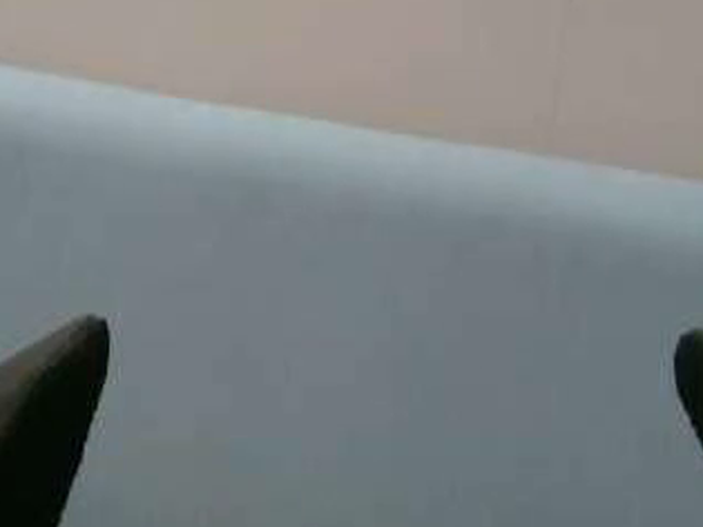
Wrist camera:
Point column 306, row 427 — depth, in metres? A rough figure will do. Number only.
0.72

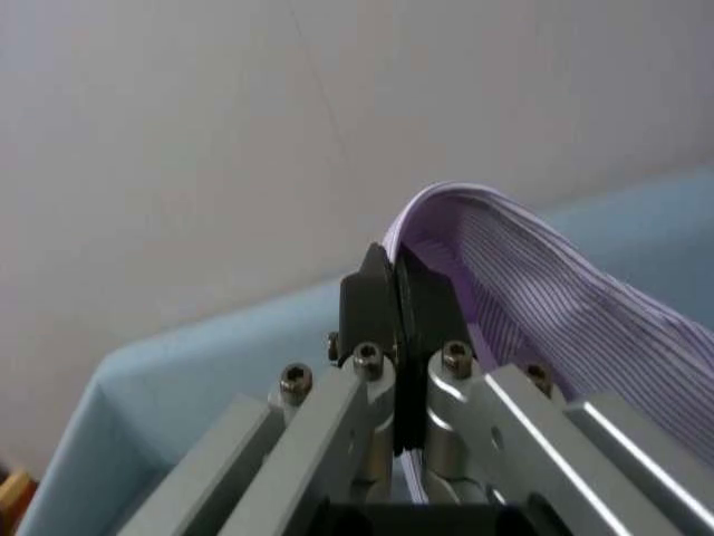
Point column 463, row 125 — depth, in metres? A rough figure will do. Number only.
0.65

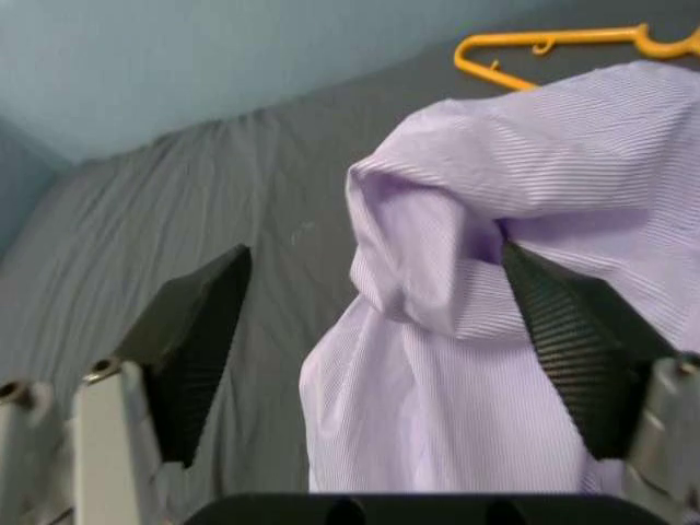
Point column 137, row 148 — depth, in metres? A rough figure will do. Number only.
0.98

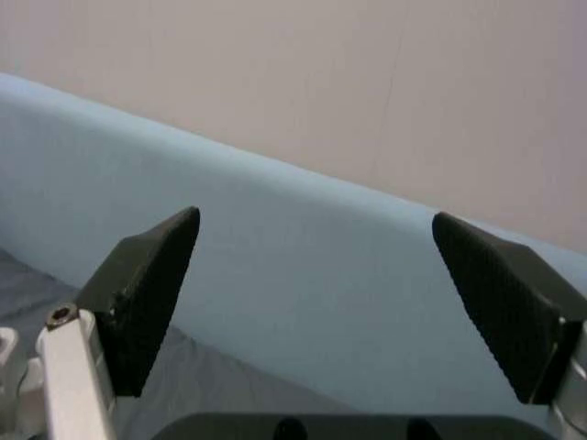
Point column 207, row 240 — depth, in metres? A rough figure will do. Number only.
0.73

